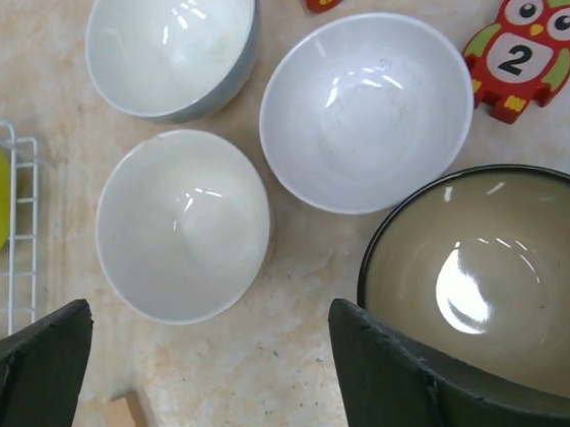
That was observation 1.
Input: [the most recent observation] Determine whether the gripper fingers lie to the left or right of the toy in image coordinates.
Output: left
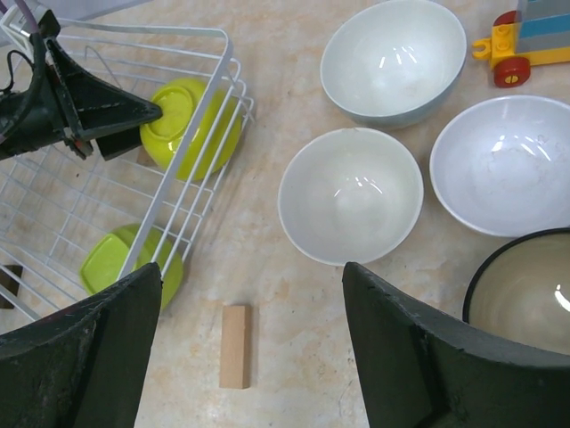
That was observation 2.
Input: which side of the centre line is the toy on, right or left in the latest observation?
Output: right
